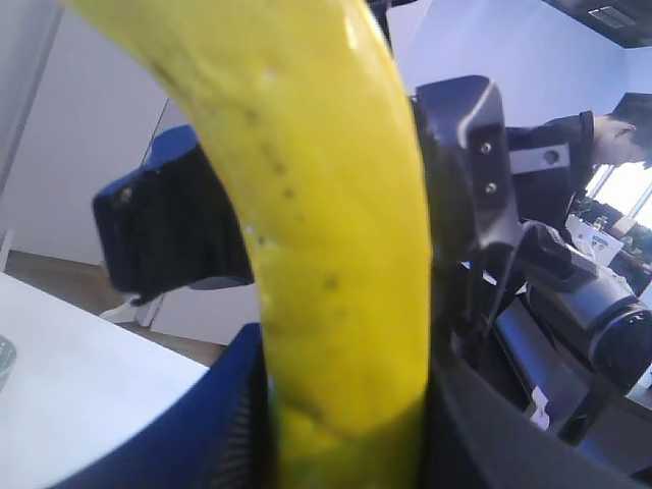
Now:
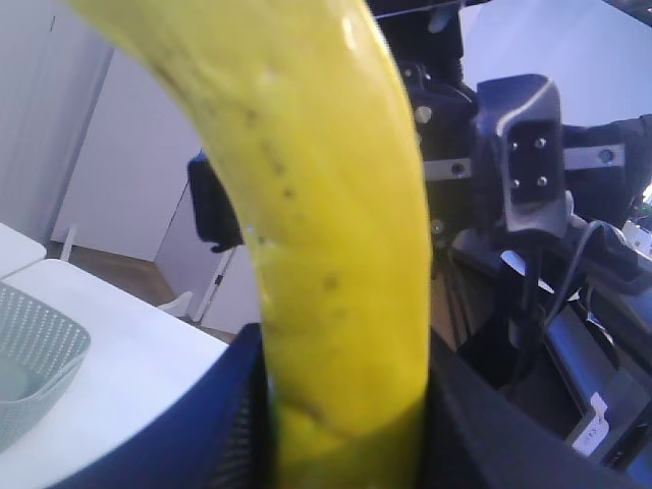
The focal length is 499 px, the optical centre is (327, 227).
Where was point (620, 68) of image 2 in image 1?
[560, 68]
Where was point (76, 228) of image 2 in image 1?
[14, 231]
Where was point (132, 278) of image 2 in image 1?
[75, 284]
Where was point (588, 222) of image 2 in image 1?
[522, 223]
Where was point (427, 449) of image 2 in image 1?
on the gripper
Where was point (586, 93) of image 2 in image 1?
[528, 91]
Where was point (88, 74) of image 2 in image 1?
[21, 70]
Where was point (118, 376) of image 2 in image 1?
[54, 391]
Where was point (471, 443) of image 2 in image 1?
on the gripper
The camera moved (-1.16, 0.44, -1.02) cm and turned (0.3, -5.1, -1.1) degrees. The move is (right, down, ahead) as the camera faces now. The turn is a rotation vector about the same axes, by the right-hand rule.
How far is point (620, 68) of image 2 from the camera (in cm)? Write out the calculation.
Match in image 1: (560, 68)
Lens distortion: small
Corrected for the turn = (560, 68) rotated by (-0.3, 5.1, 1.1) degrees = (619, 68)
Shift in x = 619 - 620 = -1 px, too small to triangulate
Depth ≈ 306.6 cm
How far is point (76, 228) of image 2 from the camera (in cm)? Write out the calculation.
Match in image 1: (14, 231)
Lens distortion: small
Corrected for the turn = (14, 231) rotated by (-0.3, 5.1, 1.1) degrees = (73, 228)
Shift in x = 73 - 76 = -3 px, too small to triangulate
Depth ≈ 194.9 cm
